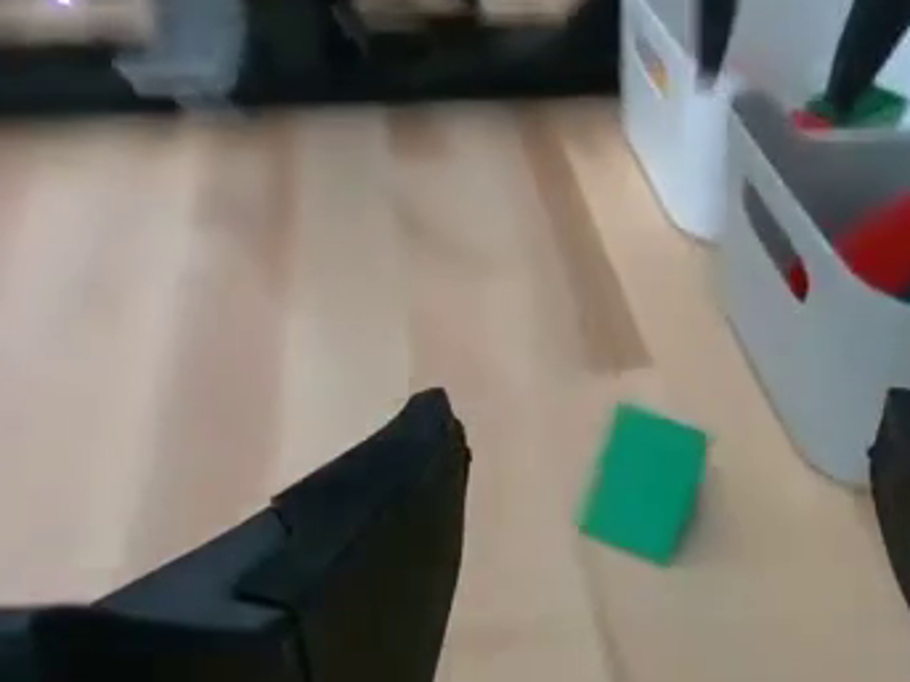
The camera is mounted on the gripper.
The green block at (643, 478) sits 0.256 meters from the camera.
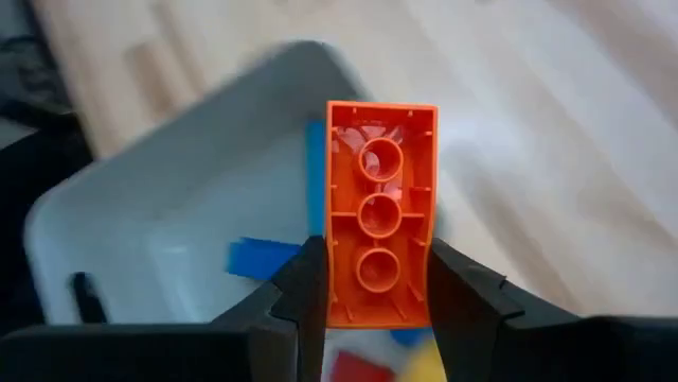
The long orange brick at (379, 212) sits 0.100 meters from the camera.
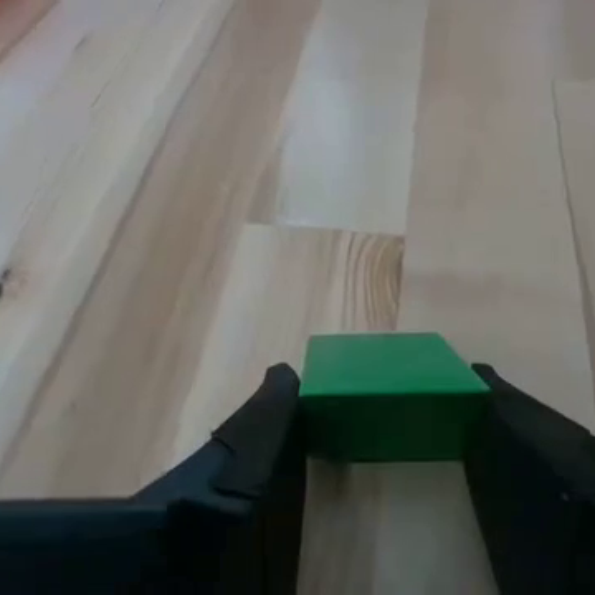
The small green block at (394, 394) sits 0.086 meters from the camera.
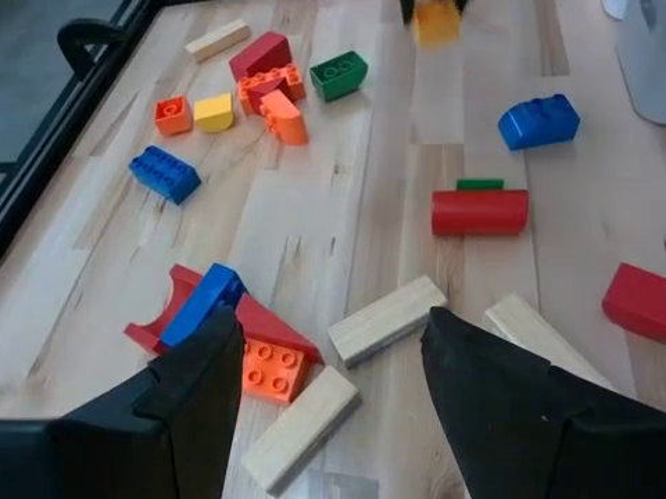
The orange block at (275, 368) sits 0.276 meters from the camera.
